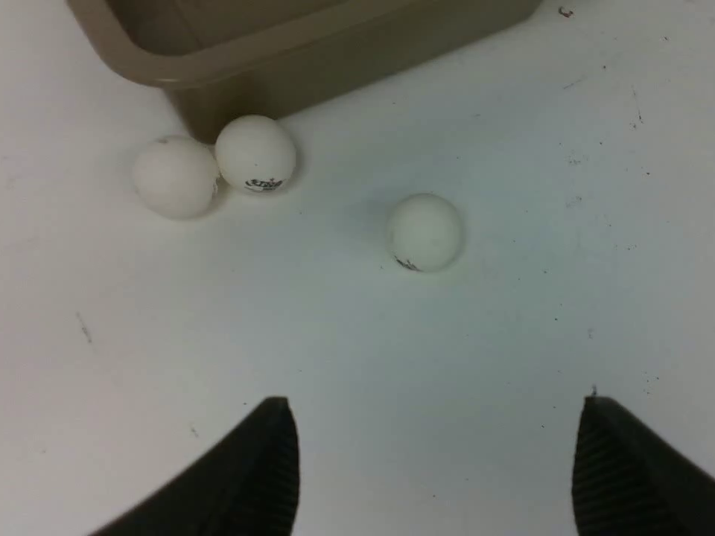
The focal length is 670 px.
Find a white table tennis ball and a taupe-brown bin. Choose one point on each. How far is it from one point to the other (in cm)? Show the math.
White table tennis ball: at (425, 228), depth ≈ 32.5 cm
Taupe-brown bin: at (243, 56), depth ≈ 28.1 cm
Gap across the image ≈ 10.2 cm
Depth gap = 32.5 - 28.1 = 4.4 cm
Total distance = sqrt(gap across the image^2 + depth gap^2) = sqrt(10.2^2 + 4.4^2) = 11.1 cm
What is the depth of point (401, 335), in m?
0.333
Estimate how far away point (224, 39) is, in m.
0.403
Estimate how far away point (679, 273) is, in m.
0.380
